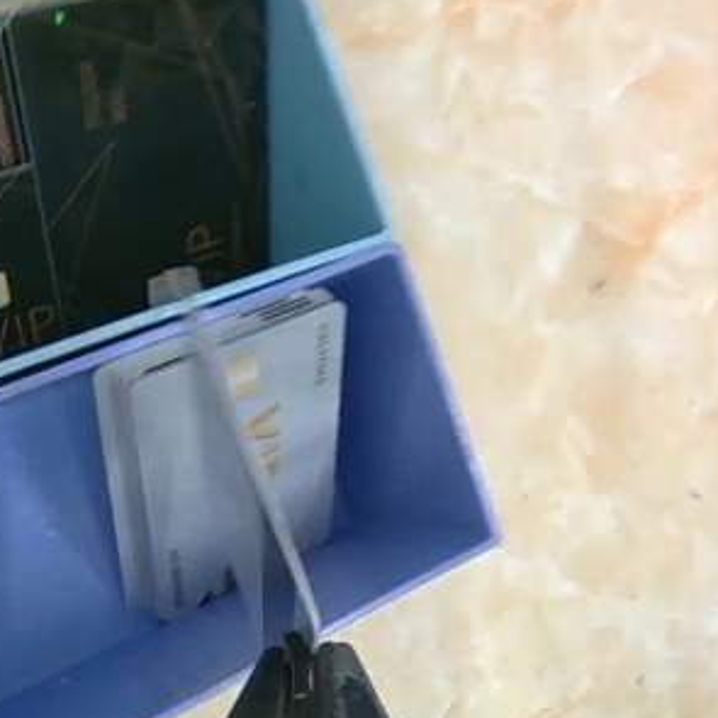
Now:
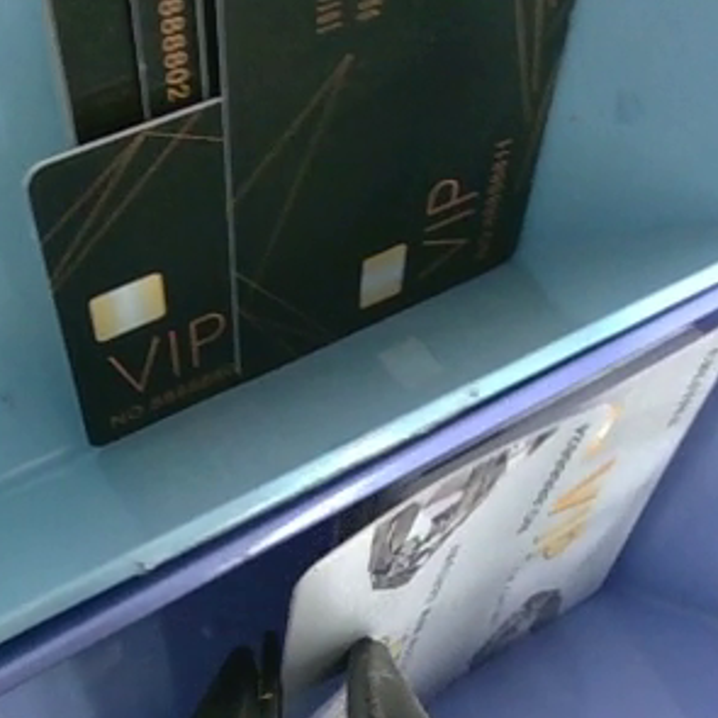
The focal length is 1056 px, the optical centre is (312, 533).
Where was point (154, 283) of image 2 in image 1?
[1, 279]
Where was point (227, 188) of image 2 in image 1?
[42, 220]
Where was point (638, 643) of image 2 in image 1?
[352, 543]
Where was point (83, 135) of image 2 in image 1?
out of view
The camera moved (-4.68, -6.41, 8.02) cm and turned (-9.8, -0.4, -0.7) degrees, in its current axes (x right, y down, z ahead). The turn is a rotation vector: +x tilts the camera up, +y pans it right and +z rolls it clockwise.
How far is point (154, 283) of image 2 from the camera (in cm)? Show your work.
Same point in image 1: (1, 279)
Lens distortion: small
Corrected for the turn = (1, 279) rotated by (9.8, 0.4, 0.7) degrees = (-5, 74)
Disparity in y = 74 - 283 = -209 px
Pixels from centre = 74 - 533 = -459 px
Depth = (focal length * move down - pixels from centre * move ahead) / disparity = (1056 * (-6.41) - (-459) * 8.02) / (-209) = (-6768.96 - (-3681.18)) / (-209) = -3087.78 / (-209) = 14.8 cm
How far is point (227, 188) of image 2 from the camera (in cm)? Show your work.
Same point in image 1: (42, 220)
Lens distortion: small
Corrected for the turn = (42, 220) rotated by (9.8, 0.4, 0.7) degrees = (37, 8)
Disparity in x = 37 - 227 = -190 px
Pixels from centre = 37 - 312 = -275 px
Depth = (focal length * move right - pixels from centre * move ahead) / disparity = (1056 * (-4.68) - (-275) * 8.02) / (-190) = (-4942.08 - (-2205.5)) / (-190) = -2736.58 / (-190) = 14.4 cm
